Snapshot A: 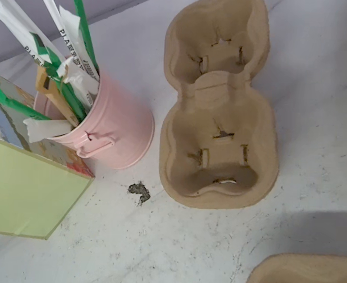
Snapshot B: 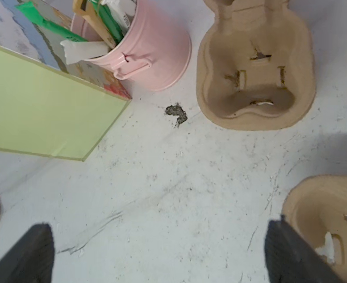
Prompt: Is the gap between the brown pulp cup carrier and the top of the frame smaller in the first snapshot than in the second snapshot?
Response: No

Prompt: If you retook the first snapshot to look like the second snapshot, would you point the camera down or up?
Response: Down

